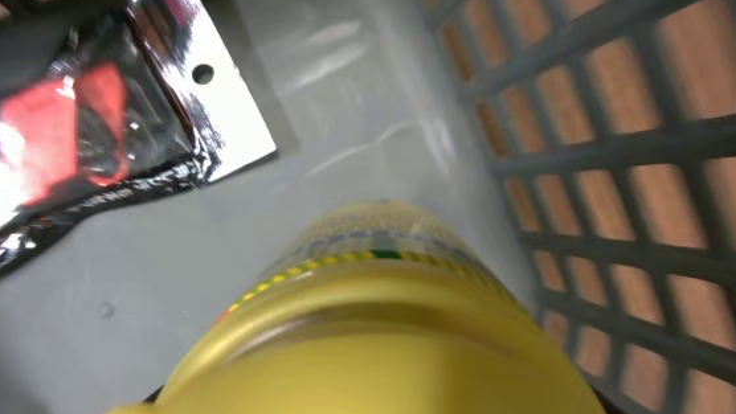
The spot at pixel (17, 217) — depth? around 16.9 centimetres
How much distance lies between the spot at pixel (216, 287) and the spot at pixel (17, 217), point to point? around 7.9 centimetres
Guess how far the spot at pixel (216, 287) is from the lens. around 19.1 centimetres
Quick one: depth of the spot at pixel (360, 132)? around 19.7 centimetres
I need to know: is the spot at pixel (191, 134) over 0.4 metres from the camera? no
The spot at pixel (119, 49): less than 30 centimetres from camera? yes
